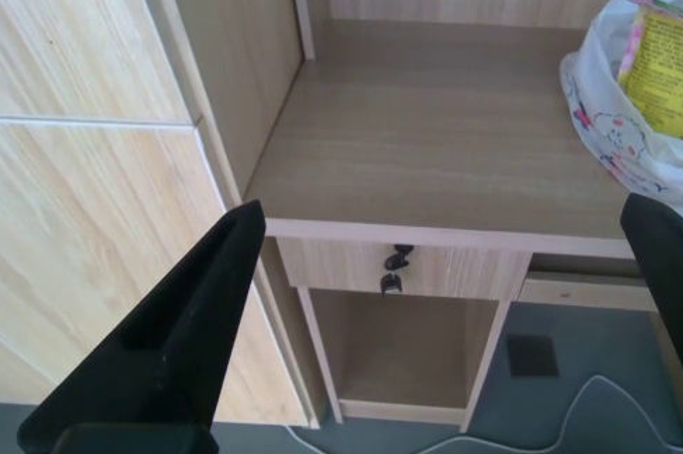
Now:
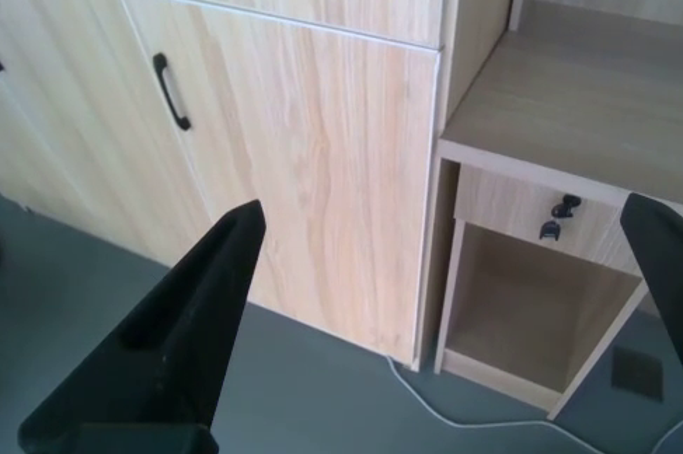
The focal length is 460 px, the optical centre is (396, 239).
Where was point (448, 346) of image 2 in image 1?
[341, 397]
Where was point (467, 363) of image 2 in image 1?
[367, 406]
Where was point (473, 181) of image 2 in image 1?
[295, 250]
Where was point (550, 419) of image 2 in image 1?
[463, 432]
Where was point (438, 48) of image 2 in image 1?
[192, 122]
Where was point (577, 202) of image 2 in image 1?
[409, 249]
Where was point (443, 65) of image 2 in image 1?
[208, 137]
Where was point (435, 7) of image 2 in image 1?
[167, 79]
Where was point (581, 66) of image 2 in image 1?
[388, 88]
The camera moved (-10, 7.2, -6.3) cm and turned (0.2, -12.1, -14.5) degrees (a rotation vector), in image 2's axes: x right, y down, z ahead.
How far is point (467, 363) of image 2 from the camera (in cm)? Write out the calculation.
Same point in image 1: (367, 406)
Lens distortion: small
Without the rotation = (367, 406) rotated by (-0.2, 12.1, 14.5) degrees = (422, 407)
Parallax in x = 422 - 467 = -45 px
Pixels from centre = 422 - 396 = 26 px
Depth = (focal length × move right - pixels from centre × move ahead) / parallax = (460 × (-10) - 26 × (-6.3)) / (-45) = (-4600 - (-163.8)) / (-45) = -4436.2 / (-45) = 98.6 cm
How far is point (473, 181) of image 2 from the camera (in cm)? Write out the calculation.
Same point in image 1: (295, 250)
Lens distortion: small
Without the rotation = (295, 250) rotated by (-0.2, 12.1, 14.5) degrees = (393, 238)
Parallax in x = 393 - 473 = -80 px
Pixels from centre = 393 - 396 = -3 px
Depth = (focal length × move right - pixels from centre × move ahead) / parallax = (460 × (-10) - (-3) × (-6.3)) / (-80) = (-4600 - 18.9) / (-80) = -4618.9 / (-80) = 57.7 cm
